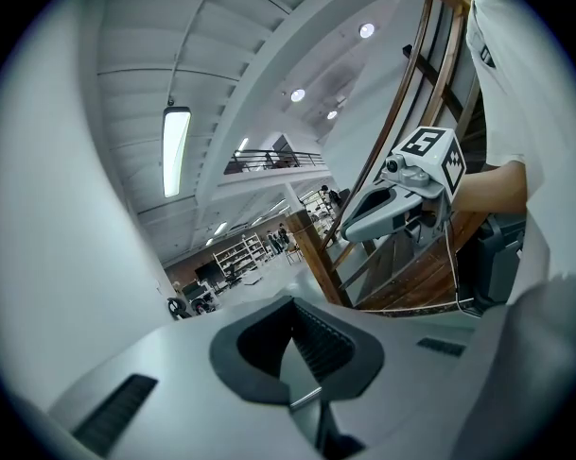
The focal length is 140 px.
How much depth separates the point at <230, 104> from the point at <179, 275>? A rough figure will do.
about 380 cm
How much depth separates the point at <254, 113> from the point at <259, 155>? A rough figure will do.
about 295 cm
How much depth separates the point at <212, 170> from the point at <272, 265>? A rough figure will do.
about 376 cm
